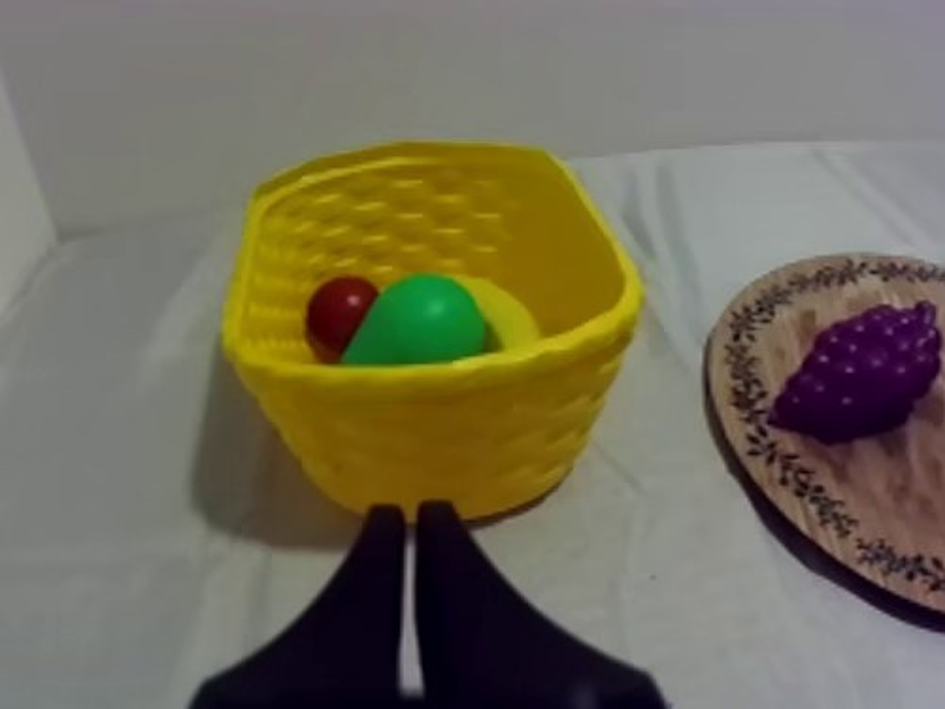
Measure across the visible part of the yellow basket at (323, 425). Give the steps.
Real size ≈ 18.4 cm
Edges: (223, 315), (630, 341)
Apparent size = √((630 − 223)² + (341 − 315)²) = 408 px
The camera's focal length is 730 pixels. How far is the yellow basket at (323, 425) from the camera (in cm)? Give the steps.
Distance = focal length × real size ÷ apparent size = 730 × 18.4 ÷ 408 = 32.9 cm
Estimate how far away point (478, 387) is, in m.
0.281
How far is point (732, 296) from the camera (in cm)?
44.6
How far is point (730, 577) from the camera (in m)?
0.289
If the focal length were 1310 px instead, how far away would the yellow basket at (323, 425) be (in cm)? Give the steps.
Distance = focal length × real size ÷ apparent size = 1310 × 18.4 ÷ 408 = 59.1 cm
